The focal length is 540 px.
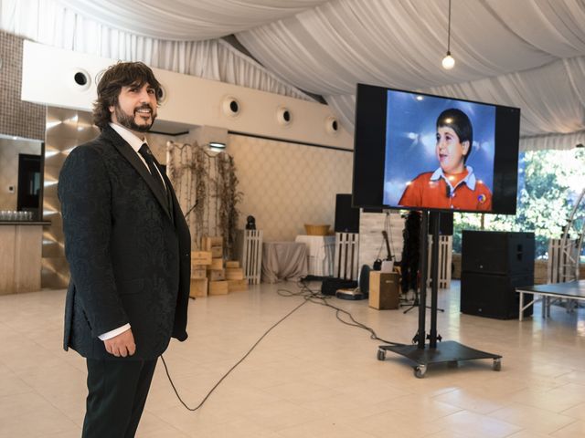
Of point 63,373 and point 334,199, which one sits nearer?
point 63,373

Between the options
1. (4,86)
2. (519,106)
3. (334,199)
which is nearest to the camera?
(4,86)

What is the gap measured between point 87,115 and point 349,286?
16.4ft

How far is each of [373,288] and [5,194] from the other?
5902mm

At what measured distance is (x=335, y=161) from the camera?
460 inches

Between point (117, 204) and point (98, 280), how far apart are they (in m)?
0.24

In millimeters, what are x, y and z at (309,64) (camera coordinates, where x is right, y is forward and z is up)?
(307, 9758, 2815)

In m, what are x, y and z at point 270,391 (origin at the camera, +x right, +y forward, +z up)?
(-0.15, 3.61, -1.17)

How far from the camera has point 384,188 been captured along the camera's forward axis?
413cm

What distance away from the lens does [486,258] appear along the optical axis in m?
6.88

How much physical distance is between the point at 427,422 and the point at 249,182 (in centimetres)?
757

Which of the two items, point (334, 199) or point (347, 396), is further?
point (334, 199)

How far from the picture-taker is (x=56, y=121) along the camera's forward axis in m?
8.21

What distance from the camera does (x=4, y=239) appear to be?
25.0ft

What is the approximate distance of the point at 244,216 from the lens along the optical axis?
33.6ft

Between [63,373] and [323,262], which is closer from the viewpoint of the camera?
[63,373]

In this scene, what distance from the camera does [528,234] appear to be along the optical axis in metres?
7.01

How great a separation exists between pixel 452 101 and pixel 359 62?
4973 mm

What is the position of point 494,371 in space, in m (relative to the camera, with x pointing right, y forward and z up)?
(1.62, 4.29, -1.22)

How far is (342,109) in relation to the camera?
11.2m

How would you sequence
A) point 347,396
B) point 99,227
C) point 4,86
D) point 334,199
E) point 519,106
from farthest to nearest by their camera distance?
point 334,199 > point 519,106 > point 4,86 > point 347,396 > point 99,227

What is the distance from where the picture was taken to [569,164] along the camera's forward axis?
10.9 meters

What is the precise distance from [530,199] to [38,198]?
31.2 ft
